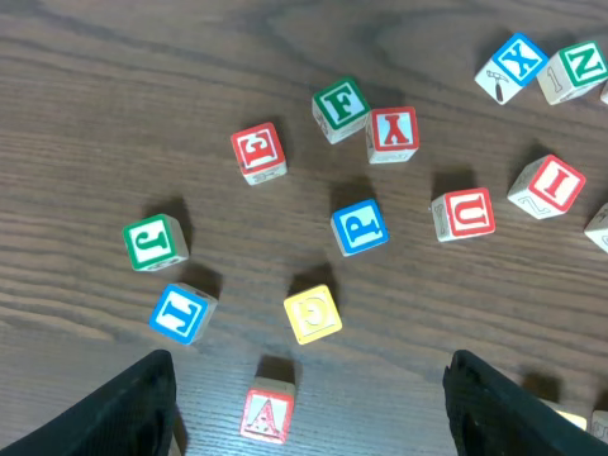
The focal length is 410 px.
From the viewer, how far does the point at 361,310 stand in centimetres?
29.2

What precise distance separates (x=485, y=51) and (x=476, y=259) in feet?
0.526

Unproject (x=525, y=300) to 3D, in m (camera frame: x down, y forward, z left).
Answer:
(0.052, 0.292, -0.158)

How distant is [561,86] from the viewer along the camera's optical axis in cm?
28.9

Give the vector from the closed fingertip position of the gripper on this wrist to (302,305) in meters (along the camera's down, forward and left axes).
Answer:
(0.016, 0.167, 0.001)

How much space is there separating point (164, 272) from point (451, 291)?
0.206 m

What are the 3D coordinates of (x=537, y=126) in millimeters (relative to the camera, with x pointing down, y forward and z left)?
(-77, 307, -176)

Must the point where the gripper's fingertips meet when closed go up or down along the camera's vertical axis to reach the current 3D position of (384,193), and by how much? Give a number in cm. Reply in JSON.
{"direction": "up", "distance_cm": 5.9}

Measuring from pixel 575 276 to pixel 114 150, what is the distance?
351mm

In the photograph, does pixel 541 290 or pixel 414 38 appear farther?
pixel 414 38

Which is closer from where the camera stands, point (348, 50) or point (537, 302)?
point (537, 302)

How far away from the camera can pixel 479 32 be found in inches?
12.45

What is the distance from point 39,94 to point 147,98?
3.27 inches

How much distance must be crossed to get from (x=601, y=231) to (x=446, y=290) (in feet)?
0.366

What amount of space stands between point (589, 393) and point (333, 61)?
0.303 m

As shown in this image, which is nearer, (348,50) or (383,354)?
(383,354)

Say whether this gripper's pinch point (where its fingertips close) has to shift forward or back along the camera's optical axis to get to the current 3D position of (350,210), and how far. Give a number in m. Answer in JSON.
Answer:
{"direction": "forward", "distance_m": 0.175}

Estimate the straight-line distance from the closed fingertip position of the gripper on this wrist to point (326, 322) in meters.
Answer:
0.169

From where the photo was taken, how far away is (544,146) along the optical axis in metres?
0.305

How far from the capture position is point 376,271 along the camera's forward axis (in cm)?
29.5

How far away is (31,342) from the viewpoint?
0.953ft

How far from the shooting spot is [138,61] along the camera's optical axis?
0.315 metres

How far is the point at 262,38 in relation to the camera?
1.039 ft

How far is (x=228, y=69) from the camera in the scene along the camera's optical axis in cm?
31.4

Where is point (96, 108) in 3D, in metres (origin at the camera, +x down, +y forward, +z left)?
(-0.091, 0.311, 0.157)
